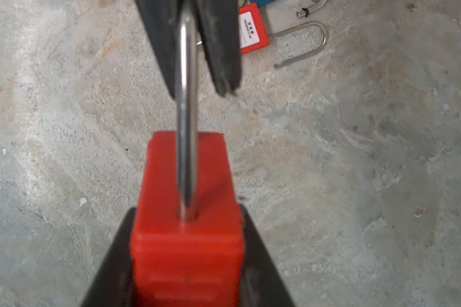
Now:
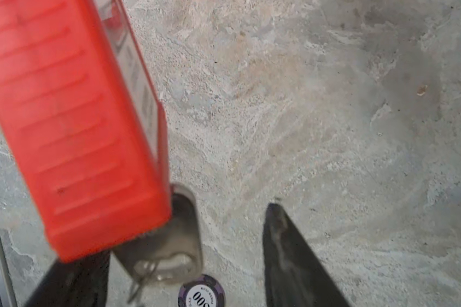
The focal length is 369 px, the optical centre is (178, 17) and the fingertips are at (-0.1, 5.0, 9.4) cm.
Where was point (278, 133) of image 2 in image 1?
[269, 221]
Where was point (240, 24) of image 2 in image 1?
[254, 101]
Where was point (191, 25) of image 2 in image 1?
[206, 90]
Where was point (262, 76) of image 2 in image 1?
[266, 160]
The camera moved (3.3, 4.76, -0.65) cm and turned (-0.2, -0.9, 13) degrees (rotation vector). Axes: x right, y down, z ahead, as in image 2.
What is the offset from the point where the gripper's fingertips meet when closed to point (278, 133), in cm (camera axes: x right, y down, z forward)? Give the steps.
Same point in image 1: (269, 221)
Lens distortion: small, but non-square pixels can throw off triangulation
Estimated depth ~ 33.7 cm
Right of the camera ~ 9.2 cm
Down from the camera ~ 9.9 cm
From the fingertips = (right, down, depth) - fingertips = (9.2, 9.9, 33.7) - (-0.1, 5.0, 9.4) = (9.3, 4.9, 24.3) cm
Would closing now pinch that exact spot? no
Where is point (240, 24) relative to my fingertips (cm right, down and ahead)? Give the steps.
Same point in image 1: (254, 101)
Lens distortion: small, but non-square pixels can throw off triangulation
Estimated depth ~ 35.0 cm
Right of the camera = (x - centre x) * depth / focal length = (240 - 178) * 35.0 / 369 = 5.9 cm
Down from the camera = (y - centre y) * depth / focal length = (24 - 17) * 35.0 / 369 = 0.7 cm
From the fingertips = (right, down, depth) - fingertips = (5.9, 0.7, 35.0) - (-0.1, 5.0, 9.4) = (6.0, -4.3, 25.6) cm
Would closing now pinch that exact spot? no
